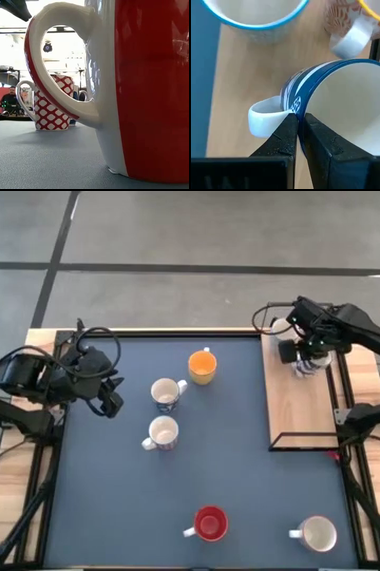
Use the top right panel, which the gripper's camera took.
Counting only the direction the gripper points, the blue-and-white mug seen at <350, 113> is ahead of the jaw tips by 2.9 centimeters.
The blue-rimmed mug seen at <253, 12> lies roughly 17.3 centimeters from the fingertips.
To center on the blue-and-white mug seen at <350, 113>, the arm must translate right.
